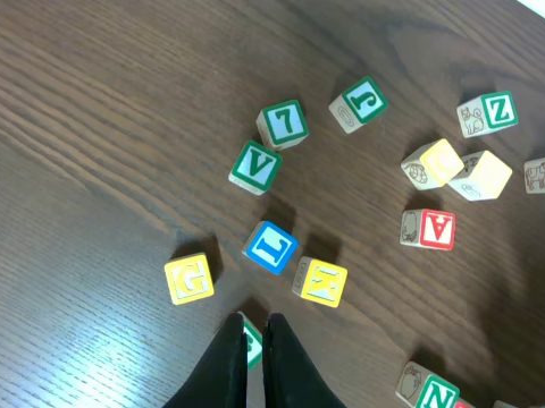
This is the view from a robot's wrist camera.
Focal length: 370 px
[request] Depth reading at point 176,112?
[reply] 0.296 m
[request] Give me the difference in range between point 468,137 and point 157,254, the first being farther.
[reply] 0.057 m
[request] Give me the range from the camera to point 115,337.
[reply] 0.275 m
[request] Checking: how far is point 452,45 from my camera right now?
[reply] 0.349 m
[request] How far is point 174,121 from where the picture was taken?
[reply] 0.295 m
